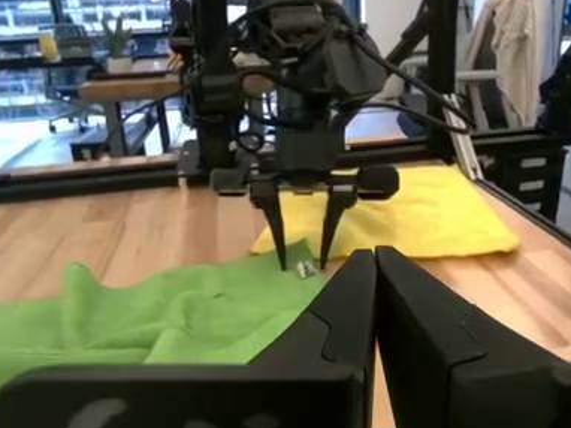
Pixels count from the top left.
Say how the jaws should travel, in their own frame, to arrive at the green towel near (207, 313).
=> left: 4.4in, down: 7.4in, forward: 9.9in
